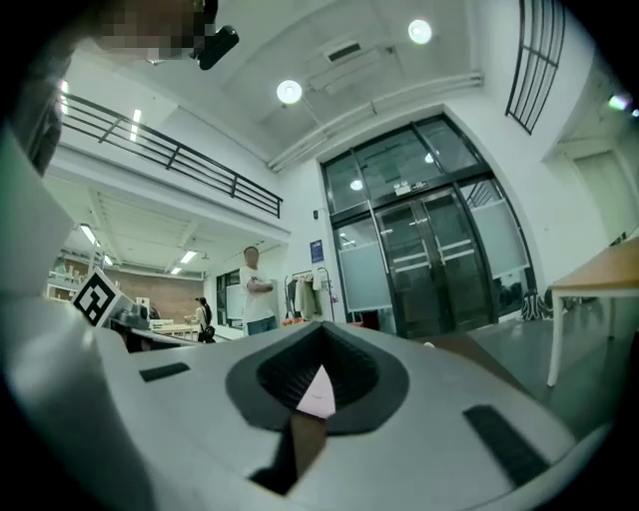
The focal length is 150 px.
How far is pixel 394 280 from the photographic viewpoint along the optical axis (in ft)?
8.068

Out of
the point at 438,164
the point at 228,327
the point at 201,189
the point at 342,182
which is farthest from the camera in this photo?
the point at 228,327

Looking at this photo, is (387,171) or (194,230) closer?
(194,230)

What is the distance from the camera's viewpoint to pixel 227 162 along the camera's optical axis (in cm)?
273.5

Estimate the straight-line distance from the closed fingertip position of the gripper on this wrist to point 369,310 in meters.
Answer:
2.957

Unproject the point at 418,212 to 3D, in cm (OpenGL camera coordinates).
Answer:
(176.3, 68.4, -241.3)

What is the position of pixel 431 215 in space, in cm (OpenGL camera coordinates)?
(195.0, 61.5, -228.4)

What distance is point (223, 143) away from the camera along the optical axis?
8.866 feet

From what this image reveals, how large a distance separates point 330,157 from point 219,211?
3.129 m

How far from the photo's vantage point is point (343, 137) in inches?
128.57

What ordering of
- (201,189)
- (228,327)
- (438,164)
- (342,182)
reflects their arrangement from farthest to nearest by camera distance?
(228,327) → (342,182) → (438,164) → (201,189)

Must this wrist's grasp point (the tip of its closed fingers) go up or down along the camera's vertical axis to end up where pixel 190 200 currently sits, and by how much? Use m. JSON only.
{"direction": "up", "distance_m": 0.794}

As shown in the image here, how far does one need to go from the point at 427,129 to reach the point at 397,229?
269.7cm

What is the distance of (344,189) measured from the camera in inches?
136.45

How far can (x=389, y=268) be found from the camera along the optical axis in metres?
2.535

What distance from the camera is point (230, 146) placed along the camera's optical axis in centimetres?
288.5

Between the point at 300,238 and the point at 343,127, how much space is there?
299.0cm

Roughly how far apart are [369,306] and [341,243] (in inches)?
55.90

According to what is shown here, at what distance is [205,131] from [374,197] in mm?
4052

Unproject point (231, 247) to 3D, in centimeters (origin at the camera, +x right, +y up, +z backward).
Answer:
(-261.3, 8.1, -397.6)

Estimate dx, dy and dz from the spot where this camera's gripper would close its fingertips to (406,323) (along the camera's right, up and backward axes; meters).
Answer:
(1.451, -1.203, -2.095)

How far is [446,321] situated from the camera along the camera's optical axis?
6.137 feet

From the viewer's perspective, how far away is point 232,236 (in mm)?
3344

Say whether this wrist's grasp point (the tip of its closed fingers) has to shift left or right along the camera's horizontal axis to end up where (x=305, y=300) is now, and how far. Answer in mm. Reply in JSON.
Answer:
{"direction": "left", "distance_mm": 269}

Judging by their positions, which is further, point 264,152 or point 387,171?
point 264,152

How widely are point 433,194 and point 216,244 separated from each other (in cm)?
512.8

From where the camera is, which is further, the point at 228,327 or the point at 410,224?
the point at 228,327
